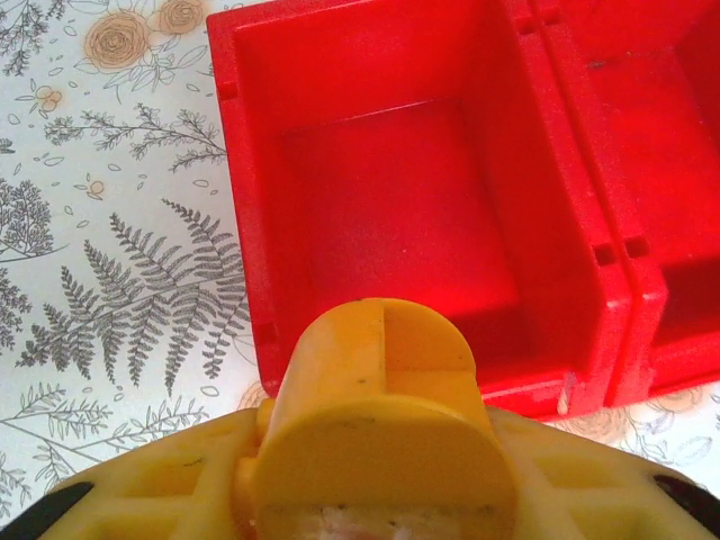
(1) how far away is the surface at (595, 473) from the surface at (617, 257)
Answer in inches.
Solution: 3.8 in
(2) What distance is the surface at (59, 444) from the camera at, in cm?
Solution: 21.4 cm
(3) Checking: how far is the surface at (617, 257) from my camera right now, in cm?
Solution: 14.0 cm
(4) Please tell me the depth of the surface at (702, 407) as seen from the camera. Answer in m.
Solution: 0.203 m
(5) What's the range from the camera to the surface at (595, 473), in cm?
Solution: 6.3 cm
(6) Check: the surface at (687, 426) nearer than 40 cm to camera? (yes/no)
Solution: yes
